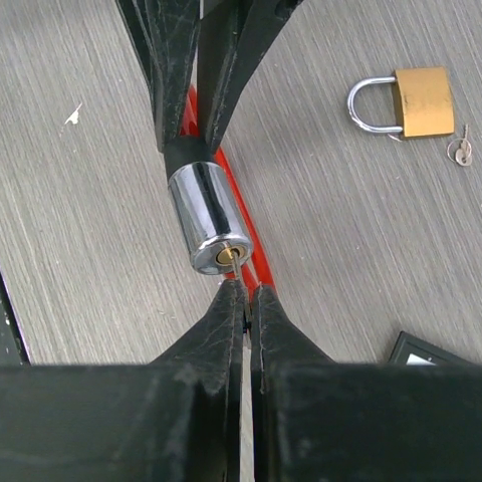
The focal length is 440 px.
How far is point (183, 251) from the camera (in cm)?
38.6
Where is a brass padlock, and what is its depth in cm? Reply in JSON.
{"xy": [418, 101], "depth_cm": 40.5}
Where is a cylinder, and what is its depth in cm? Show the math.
Location: (207, 216)
Opposite edges: (181, 226), (239, 209)
Size in the image = √((239 − 181)² + (226 − 209)²) = 60 px
Actual size ≈ 2.2 cm
Depth = focal length × actual size / size in the image = 440 × 2.2 / 60 = 16.1 cm
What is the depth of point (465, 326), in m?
0.41
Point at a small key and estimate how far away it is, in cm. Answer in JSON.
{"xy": [463, 151], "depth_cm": 42.2}
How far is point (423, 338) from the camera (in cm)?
40.3
